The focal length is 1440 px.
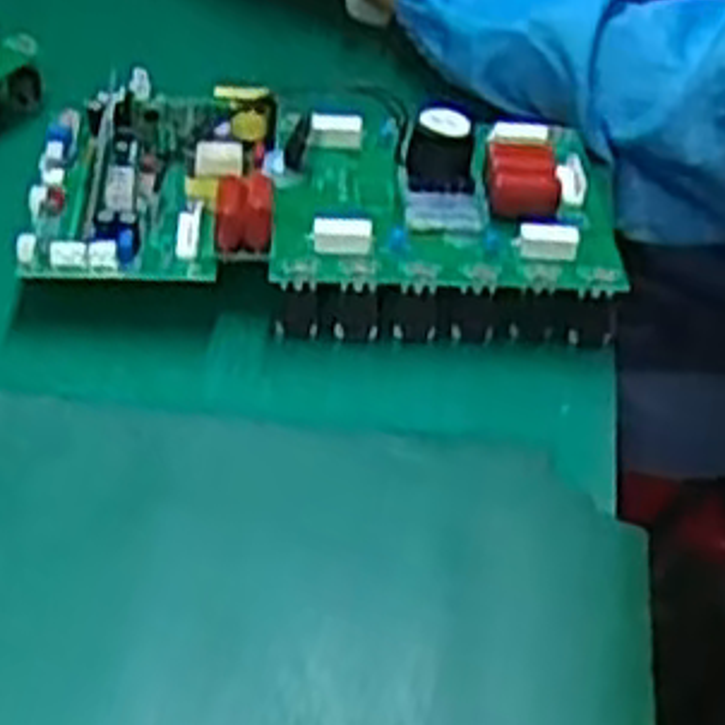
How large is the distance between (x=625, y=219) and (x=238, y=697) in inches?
14.84

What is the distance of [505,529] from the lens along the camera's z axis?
479mm

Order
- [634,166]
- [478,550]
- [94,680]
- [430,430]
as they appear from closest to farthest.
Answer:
[94,680] < [478,550] < [430,430] < [634,166]

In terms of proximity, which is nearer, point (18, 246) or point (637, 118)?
point (18, 246)

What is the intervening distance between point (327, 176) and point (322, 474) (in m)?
0.145

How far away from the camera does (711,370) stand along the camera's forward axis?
82.1cm

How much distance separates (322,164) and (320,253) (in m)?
0.062

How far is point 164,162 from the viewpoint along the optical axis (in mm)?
582

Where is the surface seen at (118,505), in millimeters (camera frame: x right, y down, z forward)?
(-80, 47, 472)

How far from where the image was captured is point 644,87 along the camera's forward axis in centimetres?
66.6

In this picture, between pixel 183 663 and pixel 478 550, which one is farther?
pixel 478 550

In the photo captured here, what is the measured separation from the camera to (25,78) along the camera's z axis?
658 mm

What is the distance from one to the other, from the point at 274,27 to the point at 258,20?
12mm

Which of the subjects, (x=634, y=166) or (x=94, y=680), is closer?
(x=94, y=680)

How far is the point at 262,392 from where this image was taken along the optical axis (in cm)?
52.9

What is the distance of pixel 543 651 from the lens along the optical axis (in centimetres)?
43.8

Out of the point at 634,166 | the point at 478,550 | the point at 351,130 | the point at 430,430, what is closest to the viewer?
the point at 478,550

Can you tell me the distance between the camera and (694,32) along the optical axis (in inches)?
26.32

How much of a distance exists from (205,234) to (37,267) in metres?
0.063

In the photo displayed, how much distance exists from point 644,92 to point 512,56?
6.2cm

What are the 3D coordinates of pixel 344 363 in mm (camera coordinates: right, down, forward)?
(-7, 1, 548)

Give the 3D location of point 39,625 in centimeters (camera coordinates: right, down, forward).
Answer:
(-9.8, 8.0, 43.3)

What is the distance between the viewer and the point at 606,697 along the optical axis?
0.425 meters
